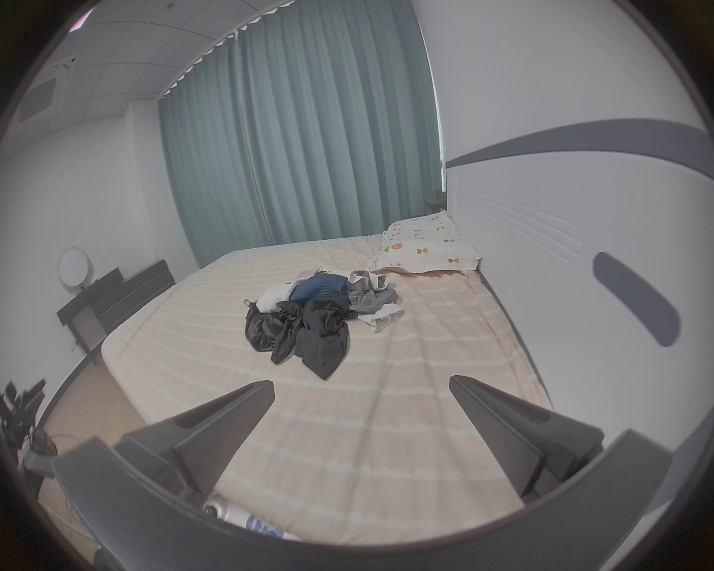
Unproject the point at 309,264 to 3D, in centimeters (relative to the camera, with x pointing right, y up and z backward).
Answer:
(-25.4, 11.7, -103.8)

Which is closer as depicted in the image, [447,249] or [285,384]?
[285,384]

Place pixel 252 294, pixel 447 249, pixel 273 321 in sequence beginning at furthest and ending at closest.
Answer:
1. pixel 252 294
2. pixel 447 249
3. pixel 273 321

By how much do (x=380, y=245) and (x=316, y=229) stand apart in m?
0.94

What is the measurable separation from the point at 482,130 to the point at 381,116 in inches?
43.85

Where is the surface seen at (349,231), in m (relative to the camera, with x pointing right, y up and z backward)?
(-0.064, 0.504, -1.750)

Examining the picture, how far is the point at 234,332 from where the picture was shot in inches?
23.43

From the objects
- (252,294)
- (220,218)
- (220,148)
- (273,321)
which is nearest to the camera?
(273,321)

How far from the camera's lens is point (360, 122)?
124.7 cm

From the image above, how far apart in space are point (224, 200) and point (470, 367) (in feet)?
8.48

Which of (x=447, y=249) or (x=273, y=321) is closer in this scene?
(x=273, y=321)

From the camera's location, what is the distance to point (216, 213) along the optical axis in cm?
195.2

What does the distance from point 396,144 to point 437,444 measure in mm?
1754

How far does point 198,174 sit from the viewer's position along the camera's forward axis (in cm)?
172.7

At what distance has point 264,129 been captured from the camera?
138.3 centimetres

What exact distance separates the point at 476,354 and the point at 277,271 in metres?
0.98

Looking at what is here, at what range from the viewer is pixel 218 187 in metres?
1.77

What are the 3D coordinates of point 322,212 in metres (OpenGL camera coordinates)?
(-0.309, 0.683, -1.708)

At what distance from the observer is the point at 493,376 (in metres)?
0.33

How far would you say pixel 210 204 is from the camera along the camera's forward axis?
190.6 cm

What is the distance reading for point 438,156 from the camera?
1.27m

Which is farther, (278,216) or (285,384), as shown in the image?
(278,216)

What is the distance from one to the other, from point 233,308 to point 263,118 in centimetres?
178.0
